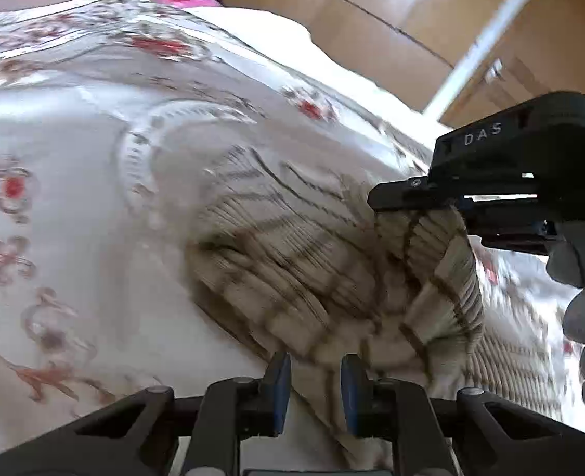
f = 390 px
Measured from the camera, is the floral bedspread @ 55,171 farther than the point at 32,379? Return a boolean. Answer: true
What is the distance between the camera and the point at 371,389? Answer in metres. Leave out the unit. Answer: 0.100
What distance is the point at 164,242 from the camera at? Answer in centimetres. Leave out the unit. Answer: 22.8
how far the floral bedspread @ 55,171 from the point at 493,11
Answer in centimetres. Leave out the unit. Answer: 235.8
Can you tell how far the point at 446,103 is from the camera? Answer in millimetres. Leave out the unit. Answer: 2495
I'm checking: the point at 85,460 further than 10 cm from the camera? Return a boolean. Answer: false
